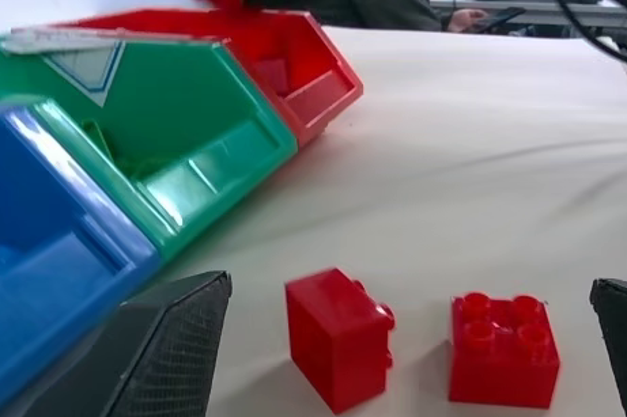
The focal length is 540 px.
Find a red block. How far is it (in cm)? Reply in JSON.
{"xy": [506, 360], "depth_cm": 16.0}
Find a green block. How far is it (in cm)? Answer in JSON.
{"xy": [144, 148], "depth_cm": 30.5}
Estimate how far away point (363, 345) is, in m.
0.159
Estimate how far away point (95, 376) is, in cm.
6.3
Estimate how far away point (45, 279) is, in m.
0.155
